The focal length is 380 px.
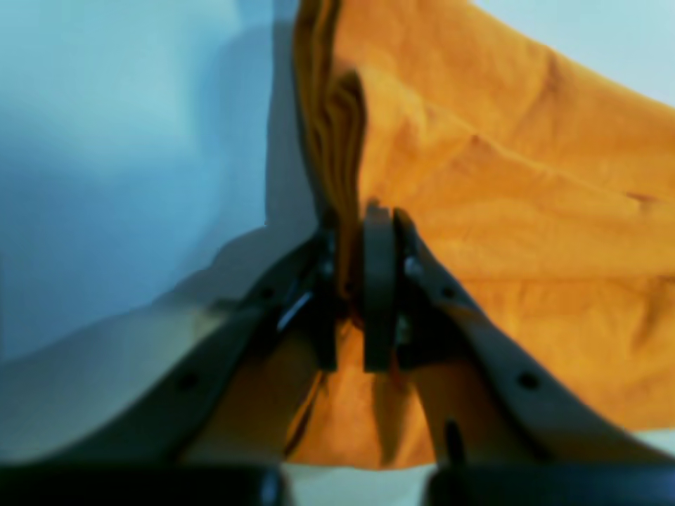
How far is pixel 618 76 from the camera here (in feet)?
0.57

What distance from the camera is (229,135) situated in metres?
0.13

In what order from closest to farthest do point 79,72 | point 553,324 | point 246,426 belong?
1. point 246,426
2. point 79,72
3. point 553,324

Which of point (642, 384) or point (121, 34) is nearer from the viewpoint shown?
point (121, 34)

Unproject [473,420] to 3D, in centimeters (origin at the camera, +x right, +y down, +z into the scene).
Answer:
(2.5, 3.0, 6.7)

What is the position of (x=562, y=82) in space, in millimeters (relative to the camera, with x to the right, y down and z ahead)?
(96, -73, 158)

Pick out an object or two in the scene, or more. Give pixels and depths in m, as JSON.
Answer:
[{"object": "t-shirt", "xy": [537, 232], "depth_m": 0.152}]

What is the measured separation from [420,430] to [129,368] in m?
0.10

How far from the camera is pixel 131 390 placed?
123 millimetres

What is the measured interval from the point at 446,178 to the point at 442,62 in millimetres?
44

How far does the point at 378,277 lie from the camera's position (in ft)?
0.31

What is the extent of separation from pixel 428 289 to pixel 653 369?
0.527ft

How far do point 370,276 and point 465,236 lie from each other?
0.212ft

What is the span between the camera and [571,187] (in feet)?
0.51

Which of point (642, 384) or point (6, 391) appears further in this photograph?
point (642, 384)

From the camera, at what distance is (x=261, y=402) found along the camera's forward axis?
76 millimetres

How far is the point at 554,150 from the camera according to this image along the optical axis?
0.16m

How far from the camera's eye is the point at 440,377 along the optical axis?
81 millimetres
